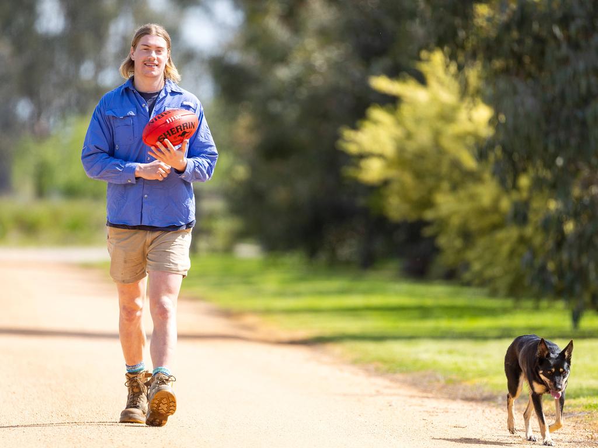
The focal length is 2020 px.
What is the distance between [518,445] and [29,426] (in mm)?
3200

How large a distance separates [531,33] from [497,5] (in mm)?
1664

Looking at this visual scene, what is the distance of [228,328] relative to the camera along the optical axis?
103 feet

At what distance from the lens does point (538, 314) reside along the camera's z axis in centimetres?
3516

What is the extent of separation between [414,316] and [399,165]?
735cm

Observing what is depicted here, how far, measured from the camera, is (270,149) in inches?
2645

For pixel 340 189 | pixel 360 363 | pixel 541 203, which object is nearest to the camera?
pixel 360 363

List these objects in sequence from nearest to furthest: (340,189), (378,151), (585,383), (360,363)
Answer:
(585,383) → (360,363) → (378,151) → (340,189)

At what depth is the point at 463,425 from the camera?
15070 millimetres

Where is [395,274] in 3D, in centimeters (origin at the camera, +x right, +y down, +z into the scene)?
(305, 160, 6412)

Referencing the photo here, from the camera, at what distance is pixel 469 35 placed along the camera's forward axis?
1105 inches

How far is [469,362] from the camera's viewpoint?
22.9 m

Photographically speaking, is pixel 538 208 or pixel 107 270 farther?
pixel 107 270

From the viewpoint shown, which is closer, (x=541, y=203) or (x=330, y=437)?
(x=330, y=437)

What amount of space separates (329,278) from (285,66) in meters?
10.4

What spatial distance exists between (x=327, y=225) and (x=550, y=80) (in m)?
41.2

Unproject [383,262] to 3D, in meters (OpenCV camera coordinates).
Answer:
(3.28, 1.49, 78.50)

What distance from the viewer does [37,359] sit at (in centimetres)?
2055

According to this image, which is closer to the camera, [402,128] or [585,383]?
[585,383]

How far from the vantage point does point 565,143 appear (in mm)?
25719

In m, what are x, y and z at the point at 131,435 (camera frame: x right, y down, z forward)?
(-1.03, 1.30, 12.45)

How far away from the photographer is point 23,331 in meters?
27.0

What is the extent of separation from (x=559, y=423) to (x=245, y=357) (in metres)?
10.7
